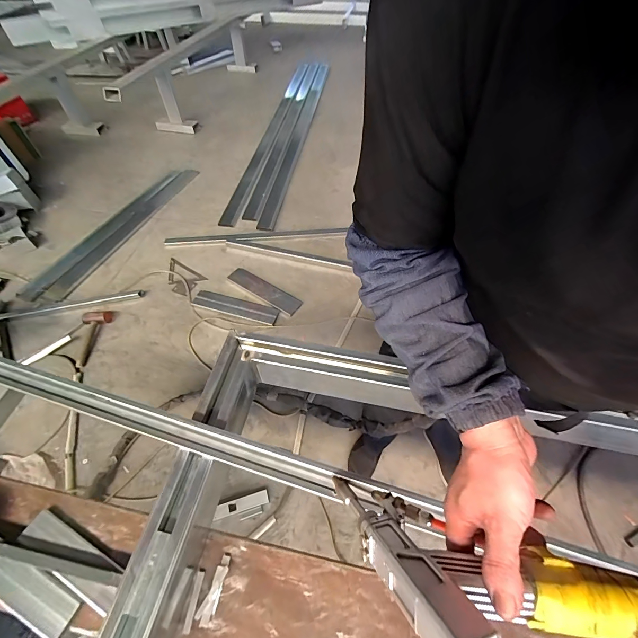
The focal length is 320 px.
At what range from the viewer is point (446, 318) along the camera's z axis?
0.317m

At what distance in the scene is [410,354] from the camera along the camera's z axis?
333 millimetres

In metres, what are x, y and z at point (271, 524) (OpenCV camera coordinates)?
(-0.161, 0.688, 1.063)

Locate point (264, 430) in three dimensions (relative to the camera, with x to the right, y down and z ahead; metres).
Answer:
(-0.215, 0.438, 1.253)

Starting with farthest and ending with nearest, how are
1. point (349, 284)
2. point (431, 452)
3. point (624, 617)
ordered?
point (349, 284), point (431, 452), point (624, 617)

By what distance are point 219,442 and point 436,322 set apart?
1.172 feet

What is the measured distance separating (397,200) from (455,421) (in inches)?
8.36

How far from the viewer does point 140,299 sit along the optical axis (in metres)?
1.625

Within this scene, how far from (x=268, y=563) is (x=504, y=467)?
404 millimetres

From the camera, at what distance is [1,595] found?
45.1cm

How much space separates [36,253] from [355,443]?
2.042m

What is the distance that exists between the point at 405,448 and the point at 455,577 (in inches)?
39.49

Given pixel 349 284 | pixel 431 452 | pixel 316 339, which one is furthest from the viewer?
pixel 349 284

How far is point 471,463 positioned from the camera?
284 millimetres

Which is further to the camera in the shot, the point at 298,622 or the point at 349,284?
the point at 349,284

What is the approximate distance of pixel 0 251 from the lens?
1803 millimetres

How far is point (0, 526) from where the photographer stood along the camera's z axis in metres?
0.495

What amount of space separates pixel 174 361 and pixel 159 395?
171 millimetres

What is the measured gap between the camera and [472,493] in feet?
0.903

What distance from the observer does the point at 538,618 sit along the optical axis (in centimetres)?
24.5

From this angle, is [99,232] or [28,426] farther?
[99,232]

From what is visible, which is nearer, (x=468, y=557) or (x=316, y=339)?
(x=468, y=557)

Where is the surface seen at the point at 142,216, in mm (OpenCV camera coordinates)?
(-1118, -649, 2008)
